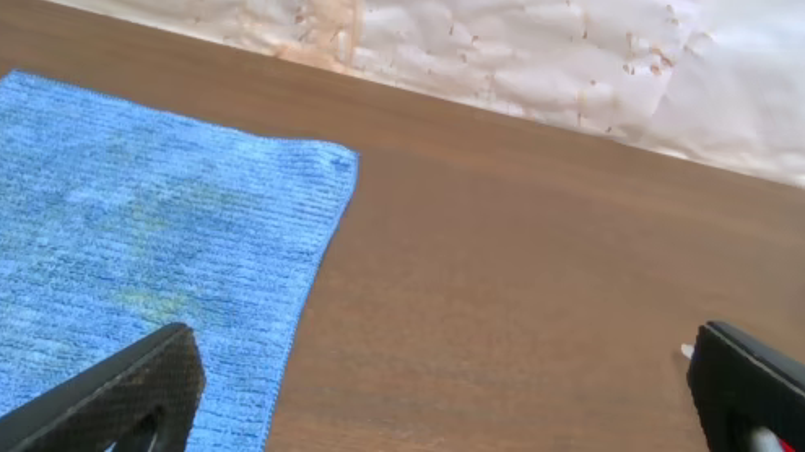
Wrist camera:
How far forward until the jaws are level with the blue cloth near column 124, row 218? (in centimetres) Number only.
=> 19.7
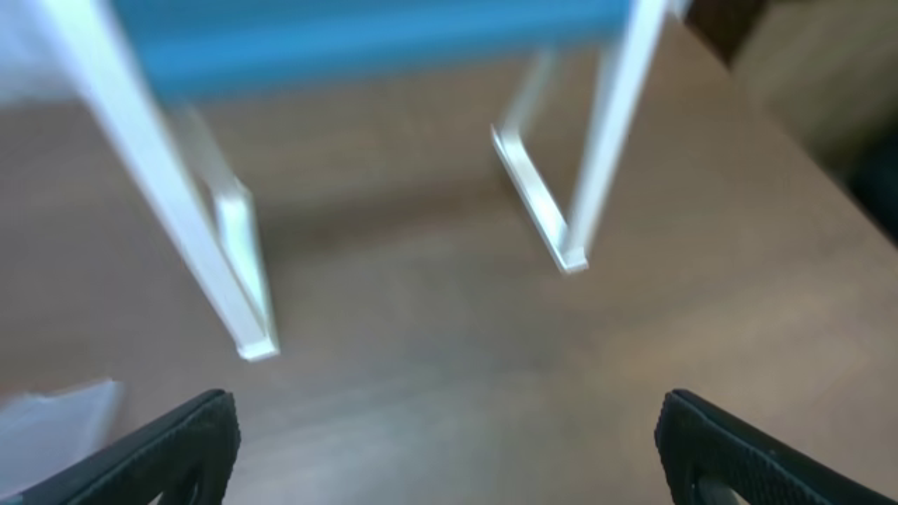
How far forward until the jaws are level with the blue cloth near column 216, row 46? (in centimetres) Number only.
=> 15.4
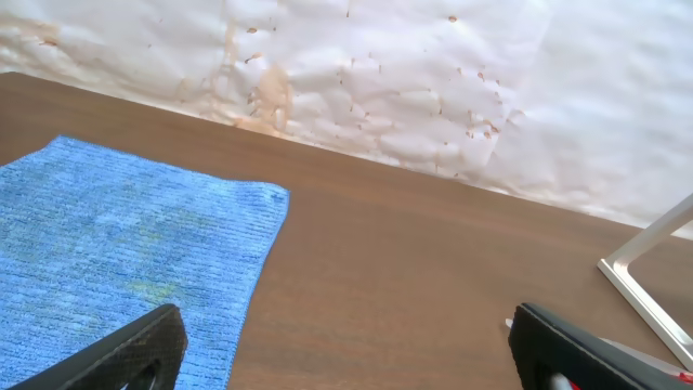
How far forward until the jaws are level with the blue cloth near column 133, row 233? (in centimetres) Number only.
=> 19.8
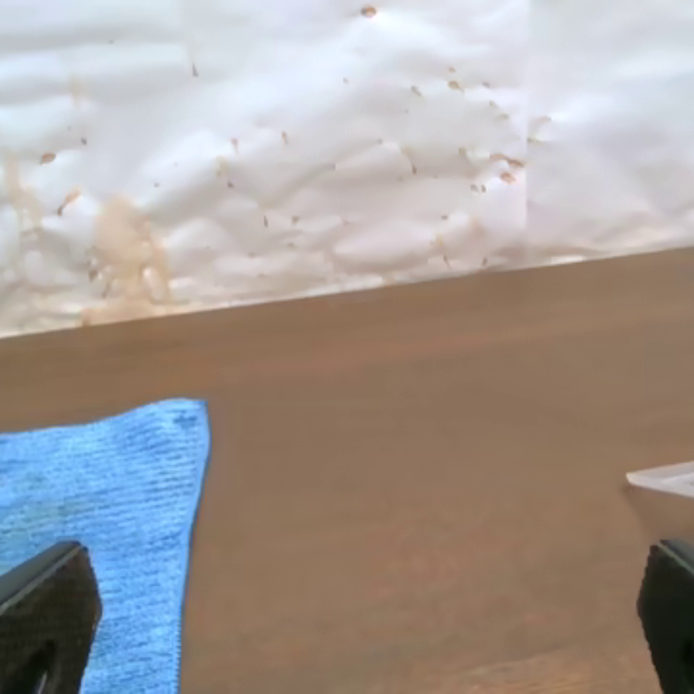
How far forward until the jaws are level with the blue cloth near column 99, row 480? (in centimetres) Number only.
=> 23.2
